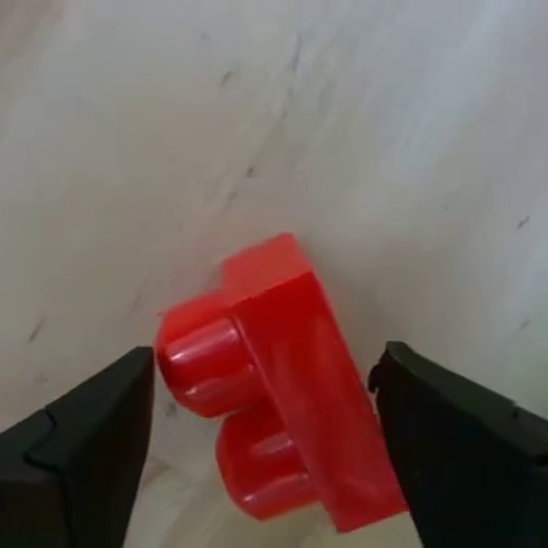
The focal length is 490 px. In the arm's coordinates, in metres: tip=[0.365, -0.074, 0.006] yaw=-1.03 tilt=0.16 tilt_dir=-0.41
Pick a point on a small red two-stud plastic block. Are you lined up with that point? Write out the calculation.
Small red two-stud plastic block: pixel (276, 387)
Spot straight below the gripper: (264, 364)
Error right in the picture: about 0.001 m
Error up in the picture: about 0.001 m
Picture right, in the arm's axes = (cos(yaw), sin(yaw)) = (cos(-1.03), sin(-1.03)) = (0.515, -0.857)
Picture up, in the arm's axes = (-sin(yaw), cos(yaw)) = (0.857, 0.515)
Move = error right * picture right + error up * picture up = 0.001 * (0.515, -0.857) + 0.001 * (0.857, 0.515) = (0.001, 0.000) m
Target = tip + move = (0.365, -0.074) + (0.001, 0.000) = (0.366, -0.074) m
Distance to move = sqrt(0.001^2 + 0.000^2) = 0.001 m
Lined up (within 0.02 m)? 0.001 < 0.02, so yes
